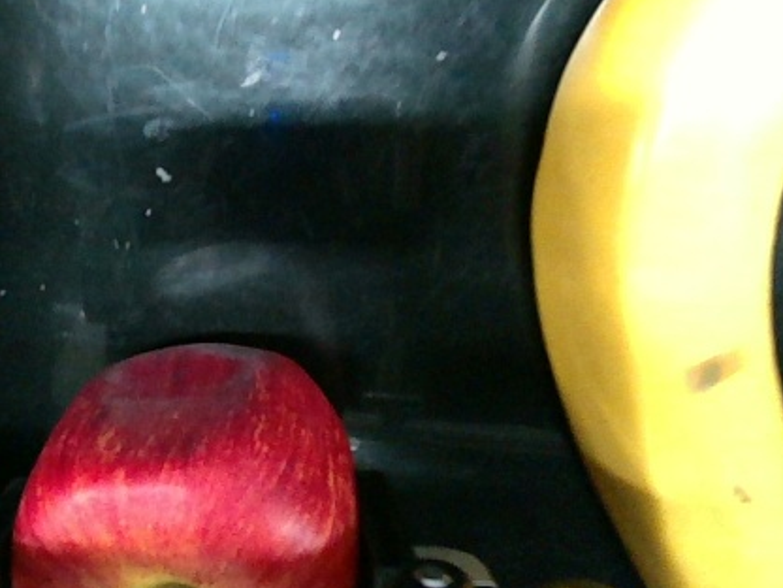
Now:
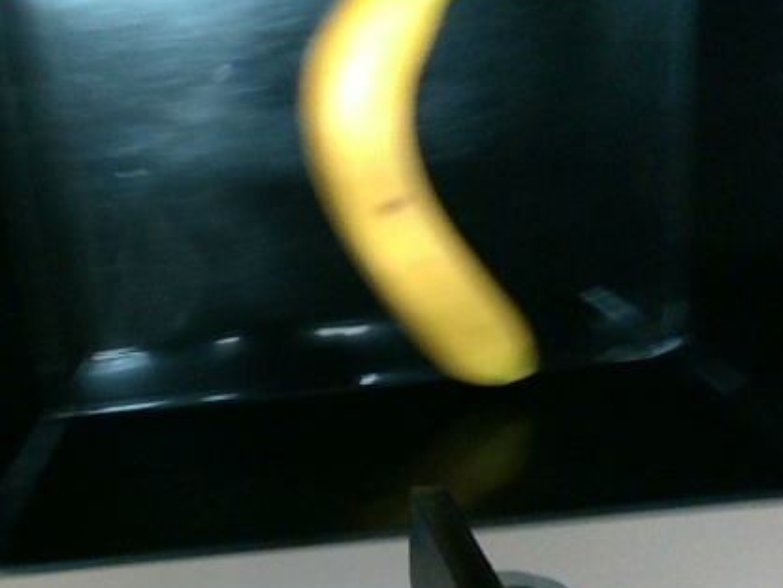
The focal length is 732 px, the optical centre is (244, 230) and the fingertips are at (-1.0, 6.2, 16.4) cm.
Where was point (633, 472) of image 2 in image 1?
out of view
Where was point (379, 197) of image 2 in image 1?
[704, 352]
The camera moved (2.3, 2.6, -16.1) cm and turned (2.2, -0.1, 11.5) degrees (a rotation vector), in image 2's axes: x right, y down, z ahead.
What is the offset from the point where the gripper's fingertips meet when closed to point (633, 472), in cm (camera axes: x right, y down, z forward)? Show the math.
Same point in image 1: out of view, so can't triangulate
Depth by eye ≈ 26.5 cm
Right of the camera = (x − centre x) × depth / focal length = (633 − 244) × 26.5 / 732 = 14.1 cm
Down from the camera = (y − centre y) × depth / focal length = (472 − 230) × 26.5 / 732 = 8.8 cm
From the fingertips = (right, down, depth) − fingertips = (14.1, 8.8, 26.5) − (-1.0, 6.2, 16.4) = (15.1, 2.6, 10.1) cm
Between the fingers? no
